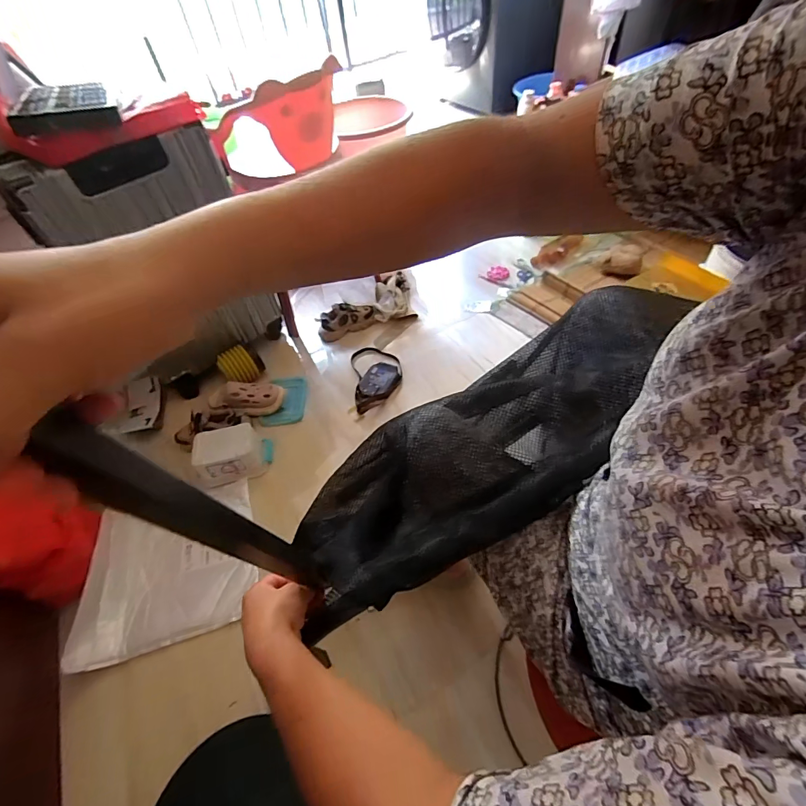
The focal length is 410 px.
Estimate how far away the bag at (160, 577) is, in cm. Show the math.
Edge pixels: (246, 482), (64, 674)
Physical span: about 60.4 cm
Span in pixels = sqrt((246 - 64)^2 + (674 - 482)^2) = 265 px
Distance = focal length * physical span / span in pixels = 410 * 60.4 / 265 = 93.4 cm
